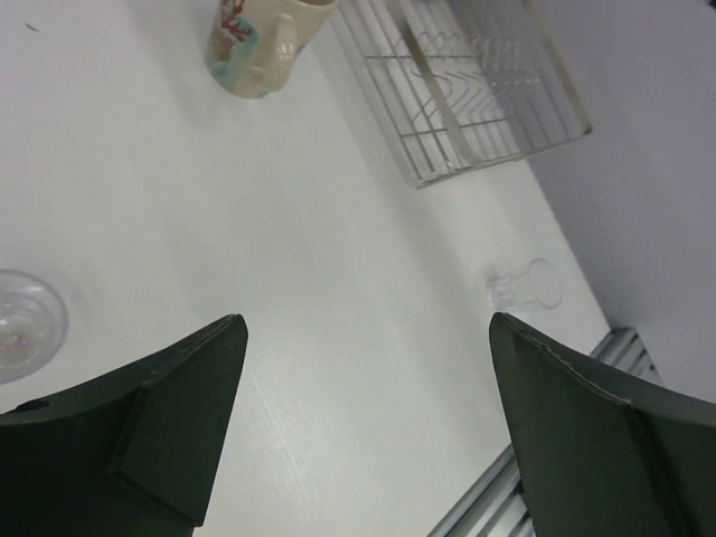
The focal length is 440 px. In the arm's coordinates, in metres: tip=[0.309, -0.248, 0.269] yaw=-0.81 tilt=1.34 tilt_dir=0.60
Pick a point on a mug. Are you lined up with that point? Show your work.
Mug: at (260, 36)
Where the gripper would land if it went straight down: (194, 403)
Error right in the picture ≈ -0.017 m, after correcting for the viewing angle (in raw pixels, the point is right of the landing spot)
Error up in the picture ≈ 0.287 m
Picture right, in the arm's axes = (cos(yaw), sin(yaw)) = (cos(-0.81), sin(-0.81)) = (0.689, -0.724)
Picture up, in the arm's axes = (-sin(yaw), cos(yaw)) = (0.724, 0.689)
Move = error right · picture right + error up · picture up = -0.017 · (0.689, -0.724) + 0.287 · (0.724, 0.689) = (0.196, 0.210) m
Goal = tip + move = (0.309, -0.248) + (0.196, 0.210) = (0.505, -0.038) m
Length of the move = √(0.196² + 0.210²) = 0.287 m
Lined up (within 0.02 m)? 0.287 ≥ 0.02, so no
